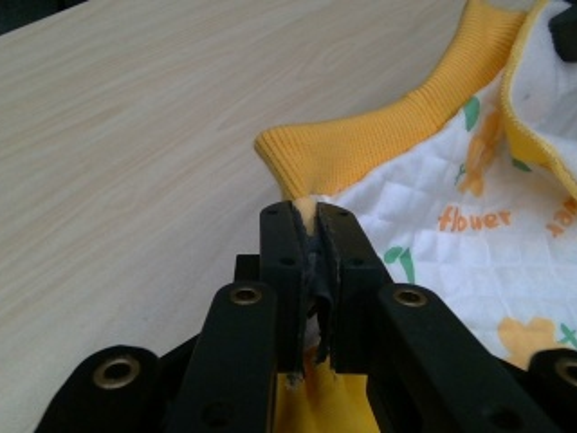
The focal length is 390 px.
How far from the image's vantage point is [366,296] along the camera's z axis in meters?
0.08

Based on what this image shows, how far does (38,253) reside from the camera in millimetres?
198

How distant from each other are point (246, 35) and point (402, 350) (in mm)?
292

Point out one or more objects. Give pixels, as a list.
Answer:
- orange ribbed band (375, 136)

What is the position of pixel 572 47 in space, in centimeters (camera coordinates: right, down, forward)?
(9.2, -5.5, 13.1)

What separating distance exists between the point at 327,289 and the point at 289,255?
0.01m

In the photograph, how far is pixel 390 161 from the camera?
112mm

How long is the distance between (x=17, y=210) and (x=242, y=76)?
0.17 metres

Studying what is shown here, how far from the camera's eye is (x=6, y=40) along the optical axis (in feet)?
0.89

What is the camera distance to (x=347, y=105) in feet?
0.90

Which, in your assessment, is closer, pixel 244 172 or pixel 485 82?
pixel 485 82

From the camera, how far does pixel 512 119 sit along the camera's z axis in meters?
0.10

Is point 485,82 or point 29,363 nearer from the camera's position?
point 485,82

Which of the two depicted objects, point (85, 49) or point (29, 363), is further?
point (85, 49)

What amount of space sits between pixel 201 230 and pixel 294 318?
0.475ft

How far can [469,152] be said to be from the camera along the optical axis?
0.14 m

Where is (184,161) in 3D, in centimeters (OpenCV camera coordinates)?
(-6.3, -3.3, 23.6)

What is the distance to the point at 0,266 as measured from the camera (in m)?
0.19
